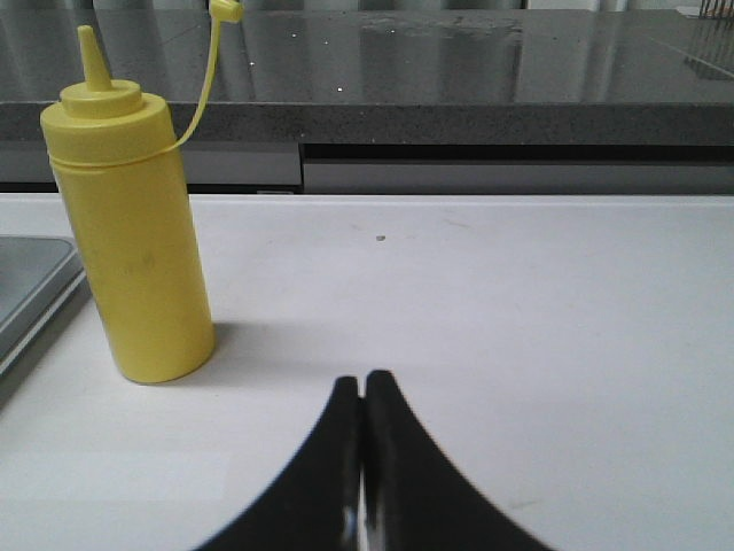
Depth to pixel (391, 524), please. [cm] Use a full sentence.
Looking through the camera, pixel (391, 524) is about 6.6 cm away.

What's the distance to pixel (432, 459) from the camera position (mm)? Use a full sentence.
Pixel (432, 459) lies at roughly 81 mm from the camera.

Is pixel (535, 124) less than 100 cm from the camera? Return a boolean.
true

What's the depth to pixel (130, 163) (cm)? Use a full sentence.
From the viewpoint of this photo, pixel (130, 163) is 27.7 cm away.

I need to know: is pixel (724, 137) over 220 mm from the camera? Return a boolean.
true

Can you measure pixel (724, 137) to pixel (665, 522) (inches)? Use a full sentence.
Going straight from pixel (724, 137) to pixel (665, 522) covers 15.7 in.

